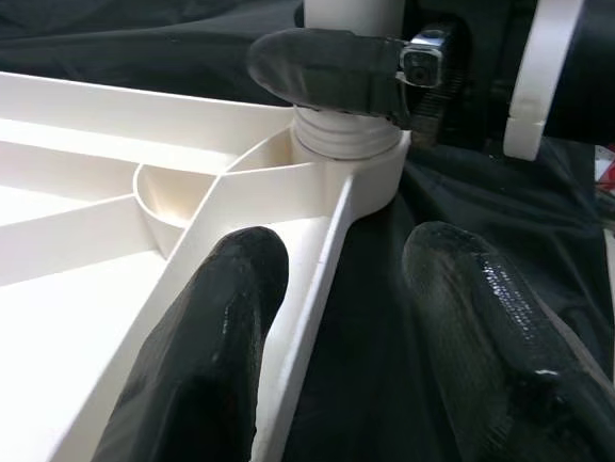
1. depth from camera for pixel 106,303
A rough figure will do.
about 0.16 m
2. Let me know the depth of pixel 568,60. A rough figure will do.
about 0.10 m
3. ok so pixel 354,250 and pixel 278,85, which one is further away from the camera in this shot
pixel 354,250
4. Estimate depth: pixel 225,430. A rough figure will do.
about 0.06 m
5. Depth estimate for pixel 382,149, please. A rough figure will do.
about 0.16 m
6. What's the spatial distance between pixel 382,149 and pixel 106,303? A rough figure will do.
about 0.12 m
